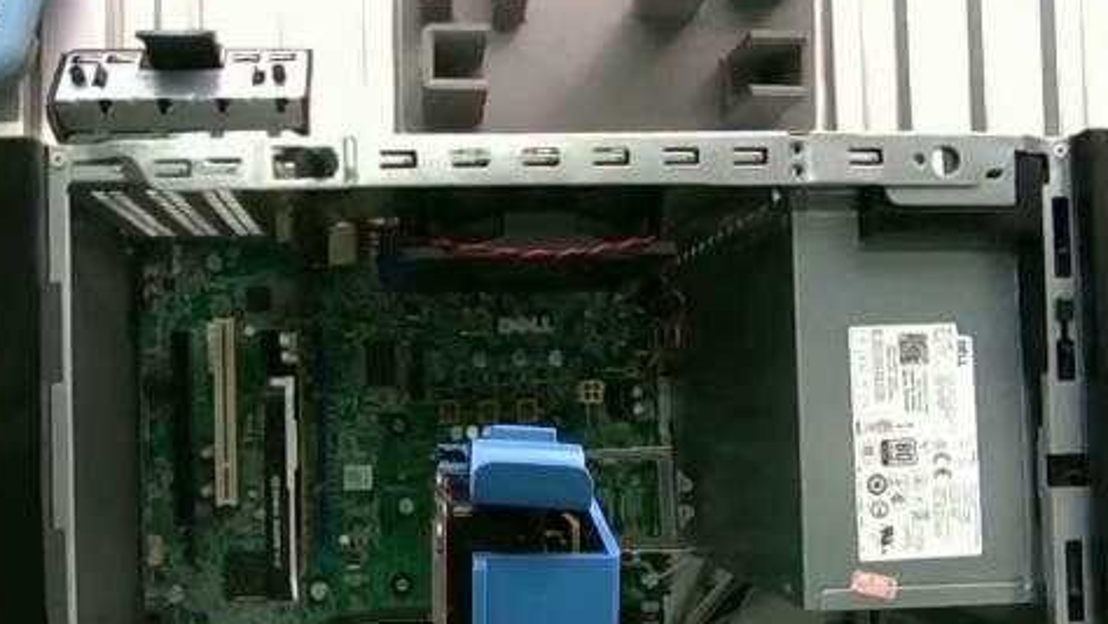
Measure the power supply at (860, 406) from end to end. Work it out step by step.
Actual span ~ 13.5 cm
Endpoints: (860, 195), (860, 604)
Span in pixels = 604 - 195 = 409 px
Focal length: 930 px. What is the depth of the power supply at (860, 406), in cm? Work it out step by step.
Distance = focal length * actual span / span in pixels = 930 * 13.5 / 409 = 30.7 cm
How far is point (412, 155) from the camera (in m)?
0.28
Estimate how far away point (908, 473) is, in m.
0.30
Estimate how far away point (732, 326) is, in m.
0.36
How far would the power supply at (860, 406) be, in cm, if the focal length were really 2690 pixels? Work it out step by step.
Distance = focal length * actual span / span in pixels = 2690 * 13.5 / 409 = 88.8 cm
